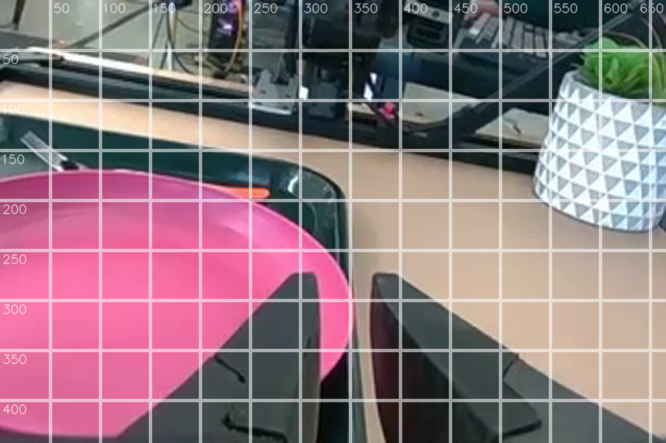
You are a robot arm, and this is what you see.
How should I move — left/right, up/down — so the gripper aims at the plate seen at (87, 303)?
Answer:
4.9 inches to the left, 5.4 inches down.
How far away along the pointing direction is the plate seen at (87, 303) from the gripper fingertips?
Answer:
9.4 inches.
